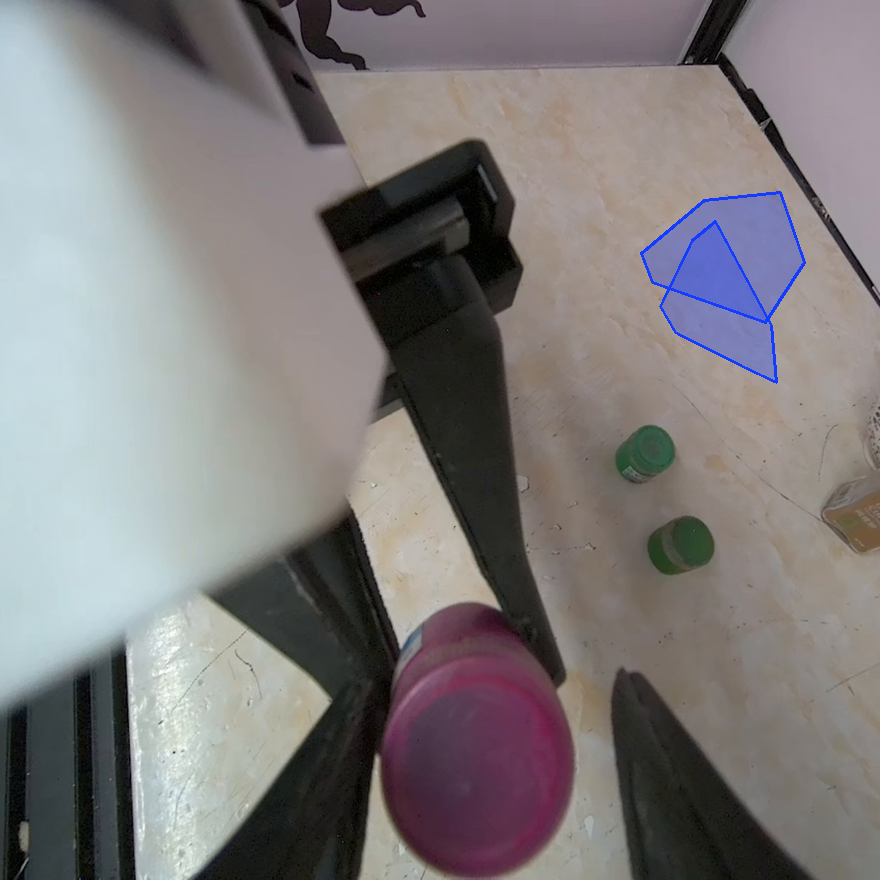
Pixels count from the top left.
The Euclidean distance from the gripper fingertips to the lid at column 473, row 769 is 0.6 inches.
